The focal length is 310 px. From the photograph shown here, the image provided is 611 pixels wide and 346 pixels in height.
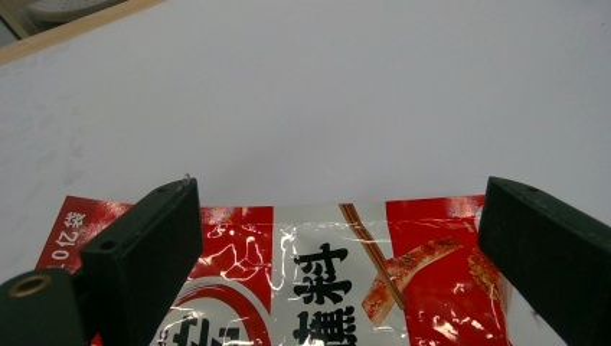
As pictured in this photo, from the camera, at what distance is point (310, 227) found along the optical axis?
159mm

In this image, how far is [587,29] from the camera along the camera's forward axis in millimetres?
259

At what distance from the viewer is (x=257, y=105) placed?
9.08 inches

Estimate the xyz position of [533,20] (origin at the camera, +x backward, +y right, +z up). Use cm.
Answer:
(-27.2, 20.0, 13.4)

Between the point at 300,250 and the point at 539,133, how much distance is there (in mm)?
170

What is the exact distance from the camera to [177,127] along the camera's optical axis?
223 mm

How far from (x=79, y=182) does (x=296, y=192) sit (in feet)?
0.46

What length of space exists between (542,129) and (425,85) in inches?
3.13

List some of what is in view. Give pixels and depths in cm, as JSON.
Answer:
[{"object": "red packet", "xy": [317, 274], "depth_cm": 14.5}]

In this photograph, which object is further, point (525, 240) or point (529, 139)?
point (529, 139)

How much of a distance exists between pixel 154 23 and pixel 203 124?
0.17 m

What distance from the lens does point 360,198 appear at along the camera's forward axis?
0.587 feet

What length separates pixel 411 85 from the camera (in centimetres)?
23.3

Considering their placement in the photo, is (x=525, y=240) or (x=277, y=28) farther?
(x=277, y=28)

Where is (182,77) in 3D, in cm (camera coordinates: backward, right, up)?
(-25.8, -10.2, 7.9)

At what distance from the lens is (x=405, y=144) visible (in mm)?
199

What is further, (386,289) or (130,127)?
(130,127)

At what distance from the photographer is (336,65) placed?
253 mm
